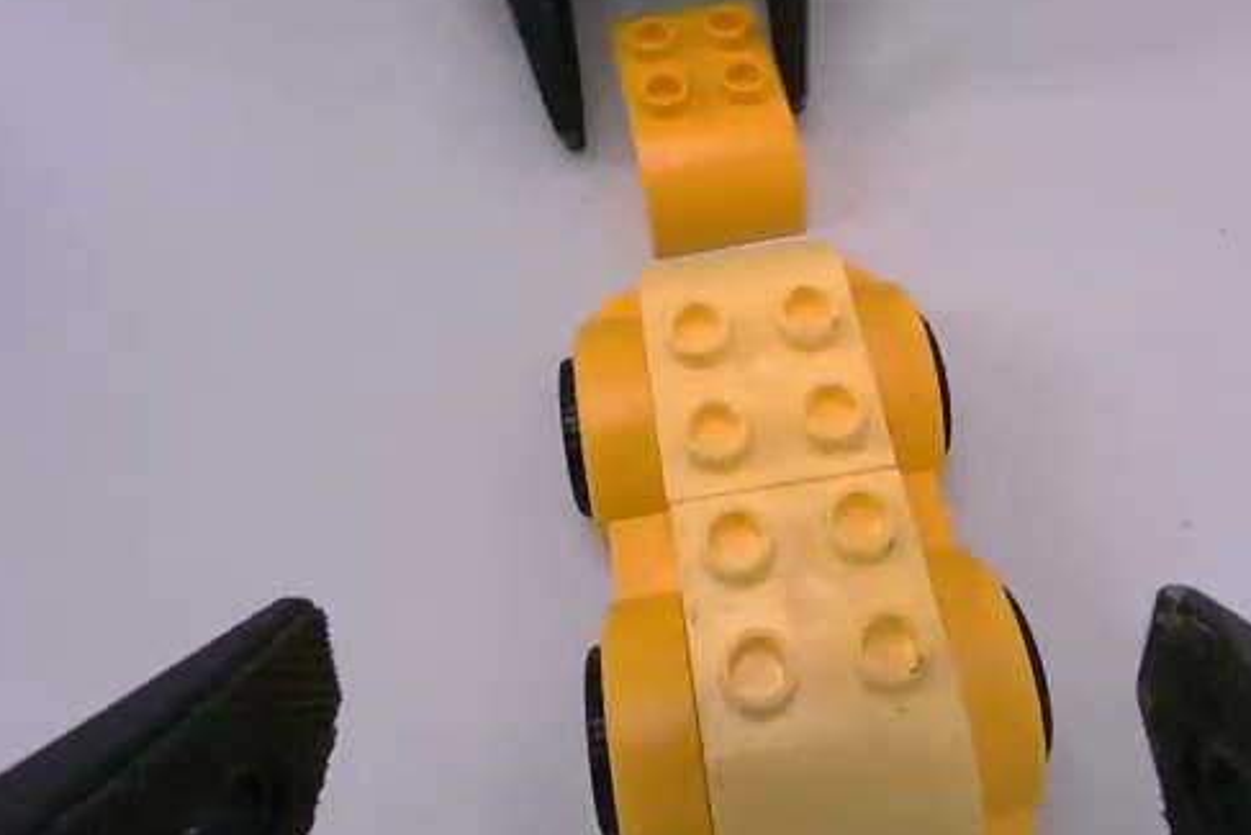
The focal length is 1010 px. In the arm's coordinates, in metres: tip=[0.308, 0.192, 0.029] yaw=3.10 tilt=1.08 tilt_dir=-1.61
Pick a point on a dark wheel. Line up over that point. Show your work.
Dark wheel: pixel (602, 782)
Going straight down, the gripper lands at: (734, 721)
Offset right in the picture ≈ -0.017 m
Offset up in the picture ≈ -0.005 m
Picture right, in the arm's axes = (cos(yaw), sin(yaw)) = (cos(3.10), sin(3.10)) = (-0.999, 0.042)
Picture up, in the arm's axes = (-sin(yaw), cos(yaw)) = (-0.042, -0.999)
Move = offset right × picture right + offset up × picture up = -0.017 × (-0.999, 0.042) + (-0.005) × (-0.042, -0.999) = (0.017, 0.004) m
Target = tip + move = (0.308, 0.192) + (0.017, 0.004) = (0.325, 0.196) m
Distance to move = √(0.017² + 0.004²) = 0.017 m
Already lined up (within 0.02 m)? 0.017 < 0.02, so yes
